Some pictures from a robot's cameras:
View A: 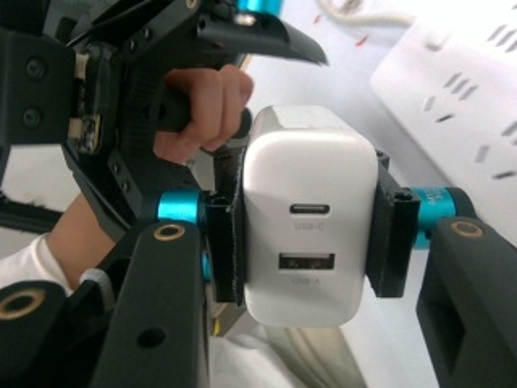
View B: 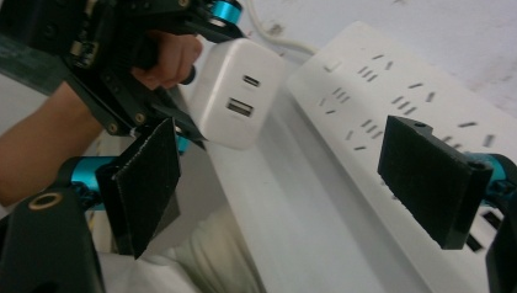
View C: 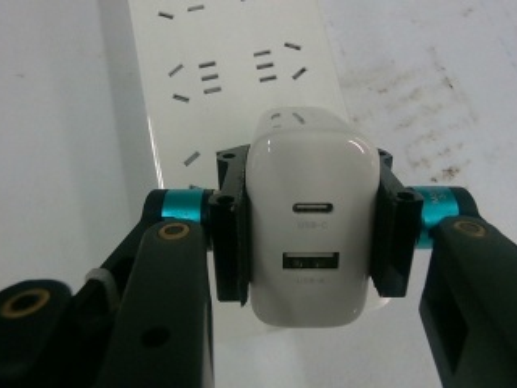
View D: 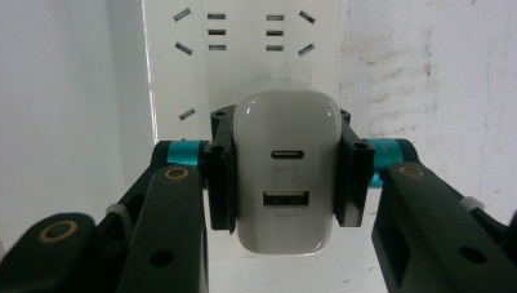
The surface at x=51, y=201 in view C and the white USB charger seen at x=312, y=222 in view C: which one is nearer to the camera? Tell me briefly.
The white USB charger seen at x=312, y=222 in view C, it seems.
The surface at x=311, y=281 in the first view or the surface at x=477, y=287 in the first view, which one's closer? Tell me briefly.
It's the surface at x=477, y=287 in the first view.
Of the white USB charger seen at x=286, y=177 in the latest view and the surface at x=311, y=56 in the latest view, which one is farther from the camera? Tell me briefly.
Probably the surface at x=311, y=56 in the latest view.
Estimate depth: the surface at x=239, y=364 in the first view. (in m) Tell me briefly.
Approximately 0.417 m.
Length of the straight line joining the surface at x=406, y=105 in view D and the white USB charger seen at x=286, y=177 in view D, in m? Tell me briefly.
Estimated: 0.118 m.
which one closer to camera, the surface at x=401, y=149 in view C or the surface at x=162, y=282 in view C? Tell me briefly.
The surface at x=162, y=282 in view C.
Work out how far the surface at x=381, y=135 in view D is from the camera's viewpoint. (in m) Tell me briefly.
Roughly 0.172 m.
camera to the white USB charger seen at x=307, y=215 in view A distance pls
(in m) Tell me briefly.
Around 0.088 m.
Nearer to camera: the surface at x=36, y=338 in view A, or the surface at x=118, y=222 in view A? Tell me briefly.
Going with the surface at x=36, y=338 in view A.
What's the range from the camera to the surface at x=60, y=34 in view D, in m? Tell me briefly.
Roughly 0.139 m.
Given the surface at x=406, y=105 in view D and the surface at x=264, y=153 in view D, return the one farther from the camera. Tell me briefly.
The surface at x=406, y=105 in view D, by depth.
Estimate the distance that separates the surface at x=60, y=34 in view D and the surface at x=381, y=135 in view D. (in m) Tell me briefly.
It's about 0.185 m.
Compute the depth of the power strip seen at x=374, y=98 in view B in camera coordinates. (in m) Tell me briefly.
About 0.193 m from the camera.
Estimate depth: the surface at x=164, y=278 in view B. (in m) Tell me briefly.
0.396 m, roughly.
